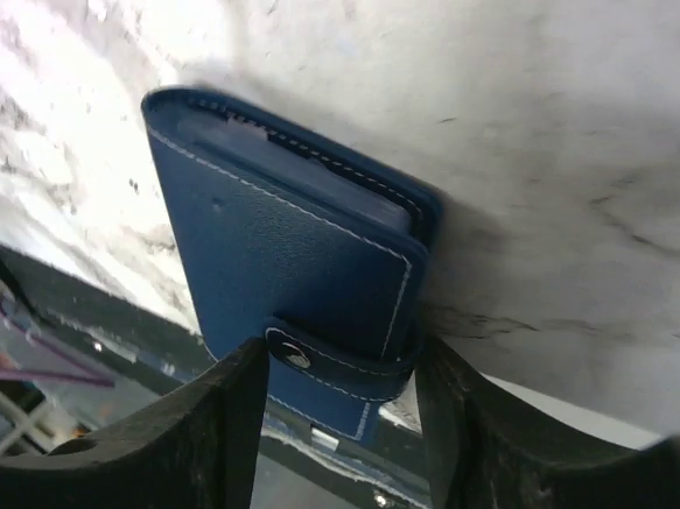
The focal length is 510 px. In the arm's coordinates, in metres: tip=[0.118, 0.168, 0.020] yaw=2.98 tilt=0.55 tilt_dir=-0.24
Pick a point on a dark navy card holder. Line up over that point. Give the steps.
Dark navy card holder: pixel (307, 273)
Going straight down, the gripper lands at: (344, 345)
Offset right in the image ~ -0.005 m
Offset up in the image ~ 0.034 m
Image right, in the arm's axes = (cos(yaw), sin(yaw)) = (cos(2.98), sin(2.98)) = (-0.987, 0.161)
Image up, in the arm's axes = (-sin(yaw), cos(yaw)) = (-0.161, -0.987)
Move = offset right * image right + offset up * image up = -0.005 * (-0.987, 0.161) + 0.034 * (-0.161, -0.987) = (-0.001, -0.034) m
Target = tip + move = (0.118, 0.168) + (-0.001, -0.034) = (0.117, 0.134) m
Length of the move = sqrt((-0.001)**2 + (-0.034)**2) = 0.034 m
Lined up before the move (within 0.02 m)? 0.034 >= 0.02, so no
